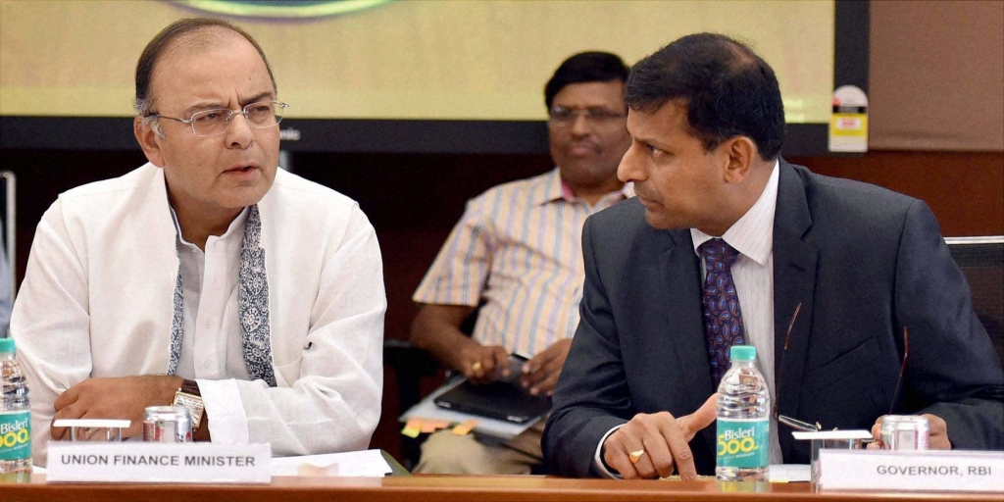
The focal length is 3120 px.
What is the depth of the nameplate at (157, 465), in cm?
376.4
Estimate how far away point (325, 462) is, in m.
4.082
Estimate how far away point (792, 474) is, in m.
3.996
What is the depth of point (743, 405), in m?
3.857
